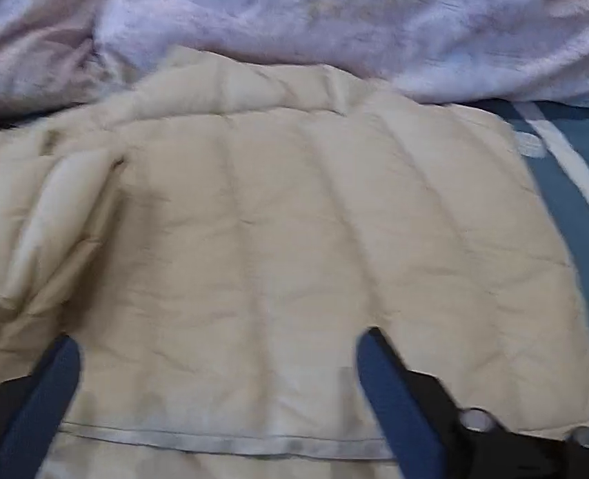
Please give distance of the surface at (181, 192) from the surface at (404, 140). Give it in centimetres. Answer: About 12.3 cm
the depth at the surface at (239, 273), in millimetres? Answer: About 176 mm
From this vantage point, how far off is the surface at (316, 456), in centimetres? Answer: About 14.1 cm
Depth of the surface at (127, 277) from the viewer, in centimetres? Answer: About 17.4 cm
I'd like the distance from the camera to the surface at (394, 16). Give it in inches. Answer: About 11.1 in
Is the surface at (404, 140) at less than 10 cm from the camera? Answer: No
